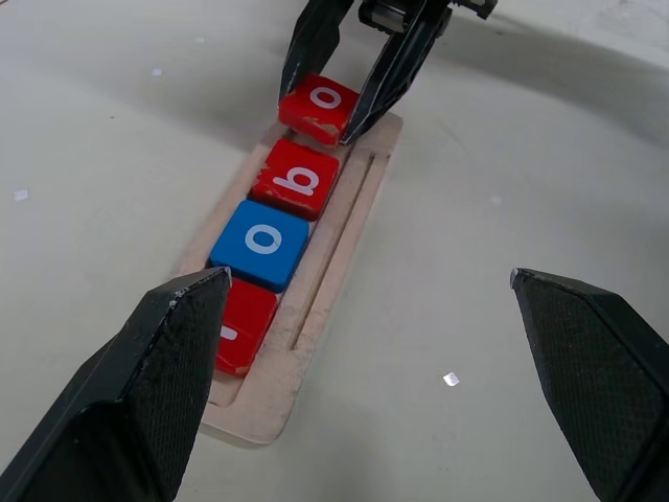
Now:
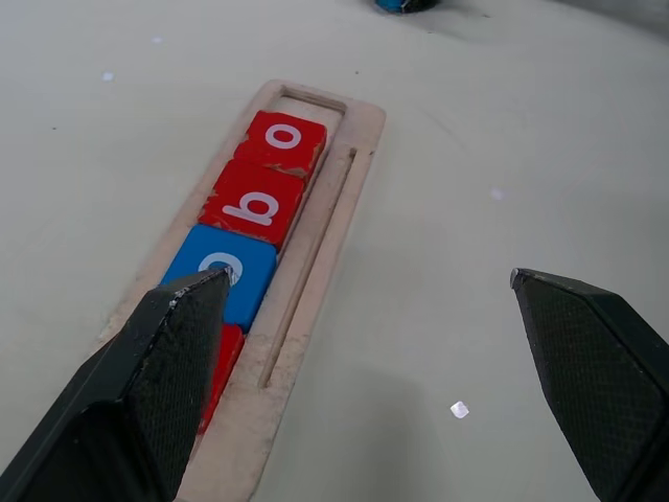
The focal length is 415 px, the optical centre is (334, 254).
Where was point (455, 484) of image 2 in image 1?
[444, 436]
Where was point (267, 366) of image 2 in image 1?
[293, 333]
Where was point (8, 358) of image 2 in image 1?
[83, 312]
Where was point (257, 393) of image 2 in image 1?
[286, 354]
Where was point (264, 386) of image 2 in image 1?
[292, 348]
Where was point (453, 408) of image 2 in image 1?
[445, 377]
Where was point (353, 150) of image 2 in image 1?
[373, 153]
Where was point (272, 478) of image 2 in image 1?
[296, 421]
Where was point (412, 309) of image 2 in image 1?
[417, 293]
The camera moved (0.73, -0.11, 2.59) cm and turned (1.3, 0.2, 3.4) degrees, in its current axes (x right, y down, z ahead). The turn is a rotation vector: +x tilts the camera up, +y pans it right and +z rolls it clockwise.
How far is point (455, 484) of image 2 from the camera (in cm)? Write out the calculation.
Same point in image 1: (444, 436)
Lens distortion: small
Without the rotation = (444, 436) rotated by (-1.3, -0.2, -3.4) degrees = (455, 440)
Parallax in y = 440 - 484 = -44 px
Pixels from centre = 440 - 254 = 186 px
Depth = (focal length × move down - pixels from centre × move ahead) / parallax = (415 × (-0.11) - 186 × 2.59) / (-44) = (-45.65 - 481.74) / (-44) = -527.39 / (-44) = 12.0 cm
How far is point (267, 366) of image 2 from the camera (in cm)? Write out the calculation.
Same point in image 1: (293, 333)
Lens distortion: small
Without the rotation = (293, 333) rotated by (-1.3, -0.2, -3.4) degrees = (296, 345)
Parallax in x = 296 - 267 = 29 px
Pixels from centre = 296 - 334 = -38 px
Depth = (focal length × move right - pixels from centre × move ahead) / parallax = (415 × 0.73 - (-38) × 2.59) / 29 = (302.95 - (-98.42)) / 29 = 401.37 / 29 = 13.8 cm
